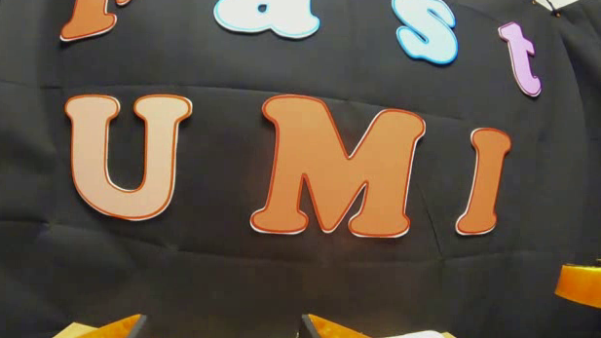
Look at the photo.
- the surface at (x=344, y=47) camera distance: 65 centimetres
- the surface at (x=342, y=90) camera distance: 66 centimetres
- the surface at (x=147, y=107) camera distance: 60 centimetres
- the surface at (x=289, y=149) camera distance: 65 centimetres
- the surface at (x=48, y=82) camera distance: 55 centimetres
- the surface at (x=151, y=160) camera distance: 61 centimetres
